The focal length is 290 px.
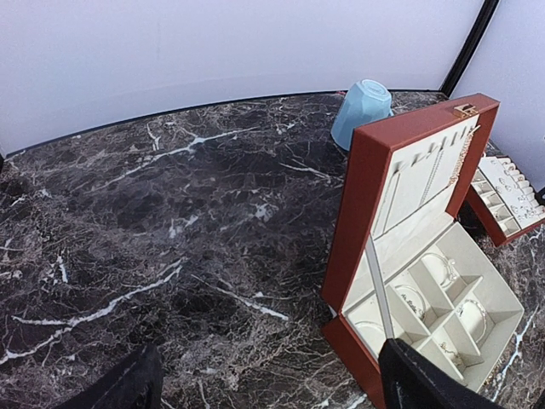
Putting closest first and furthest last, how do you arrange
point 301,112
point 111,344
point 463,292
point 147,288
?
1. point 111,344
2. point 147,288
3. point 463,292
4. point 301,112

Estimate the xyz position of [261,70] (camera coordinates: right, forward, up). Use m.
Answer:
(-0.006, 0.515, 0.257)

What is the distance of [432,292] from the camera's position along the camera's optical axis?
12.35 inches

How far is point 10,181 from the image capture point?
0.344 m

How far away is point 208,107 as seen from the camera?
498mm

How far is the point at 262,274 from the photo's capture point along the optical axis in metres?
0.327

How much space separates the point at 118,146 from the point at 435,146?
1.403 feet

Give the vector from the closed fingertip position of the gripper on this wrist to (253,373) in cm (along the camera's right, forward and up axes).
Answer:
(-1.4, 16.7, -11.3)

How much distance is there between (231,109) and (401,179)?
0.369 meters

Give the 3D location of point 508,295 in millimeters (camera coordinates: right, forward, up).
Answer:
(325, 282, -119)

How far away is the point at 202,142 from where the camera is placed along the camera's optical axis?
442 millimetres

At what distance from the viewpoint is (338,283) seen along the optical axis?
23.1cm

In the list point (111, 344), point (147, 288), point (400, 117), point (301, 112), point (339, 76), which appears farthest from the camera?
point (339, 76)

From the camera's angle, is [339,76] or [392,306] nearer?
[392,306]

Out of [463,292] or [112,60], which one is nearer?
[463,292]

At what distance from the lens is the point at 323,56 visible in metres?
0.540

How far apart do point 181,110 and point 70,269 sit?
325mm

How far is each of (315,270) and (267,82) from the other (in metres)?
0.384

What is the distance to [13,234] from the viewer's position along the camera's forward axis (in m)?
0.297

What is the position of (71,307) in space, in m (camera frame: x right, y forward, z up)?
(-0.216, 0.264, -0.113)

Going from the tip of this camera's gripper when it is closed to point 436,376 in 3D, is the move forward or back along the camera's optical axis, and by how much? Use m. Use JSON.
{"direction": "back", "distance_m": 0.030}

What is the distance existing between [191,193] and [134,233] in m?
0.092

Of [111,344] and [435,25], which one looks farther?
[435,25]

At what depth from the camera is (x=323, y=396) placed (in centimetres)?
25.1

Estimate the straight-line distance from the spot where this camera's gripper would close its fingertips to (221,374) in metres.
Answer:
0.203

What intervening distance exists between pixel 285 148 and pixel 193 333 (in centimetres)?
30.6

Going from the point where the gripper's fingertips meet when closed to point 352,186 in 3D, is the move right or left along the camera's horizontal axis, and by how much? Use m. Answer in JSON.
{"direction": "right", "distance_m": 0.052}
